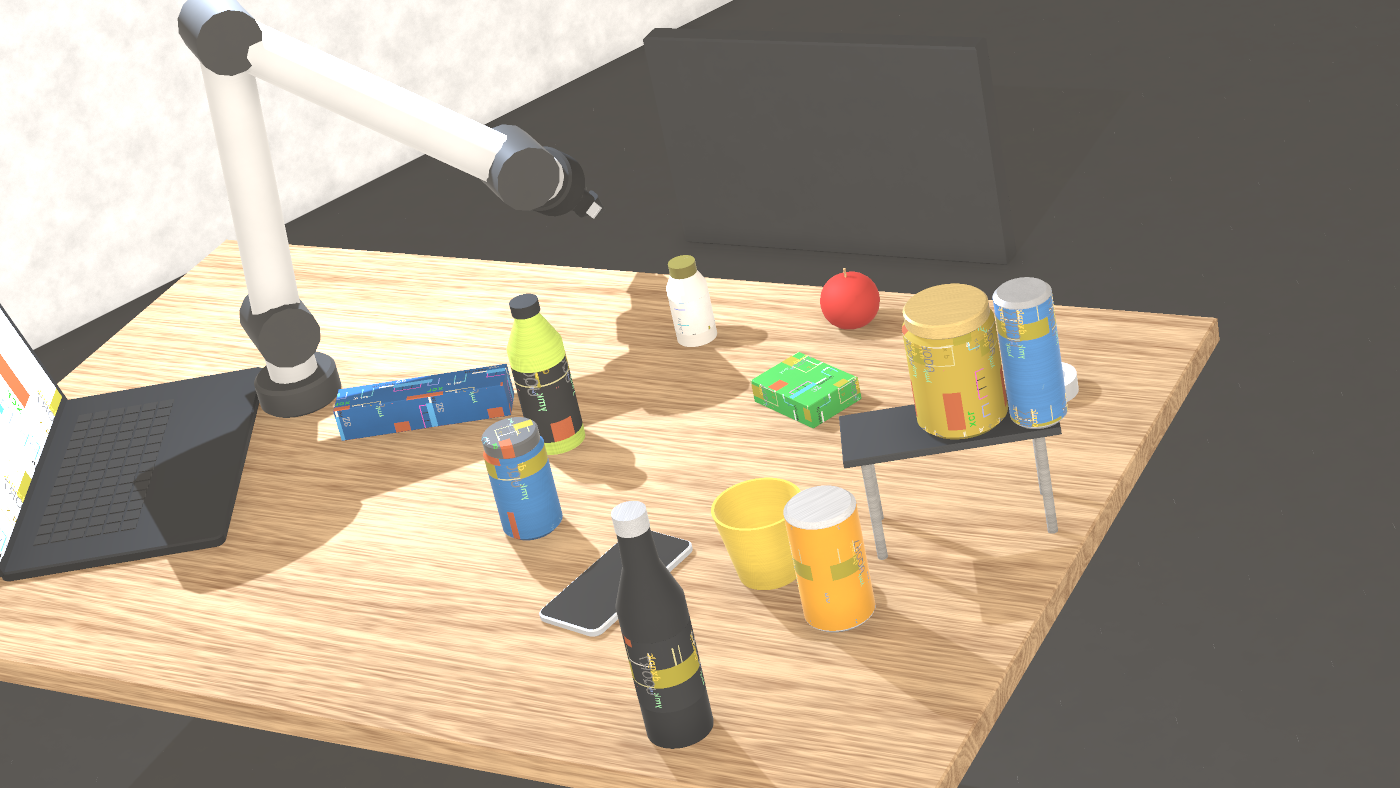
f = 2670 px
Q1. Could you check which is nearer to the camera, the bottle @ (690, 303) or pixel (1392, 293)?
A1. bottle @ (690, 303)

Q2. is the camera less than 4.5 meters away from the cup @ (757, 531)
Answer yes or no.
A2. yes

Q3. Tell me the distance from the viewpoint to the box @ (806, 389). [meters] Digits only.
A3. 2.74

Q4. Compared to pixel (878, 414), how much farther from the lens is pixel (1297, 322) in meters? Digits only.
A4. 2.00

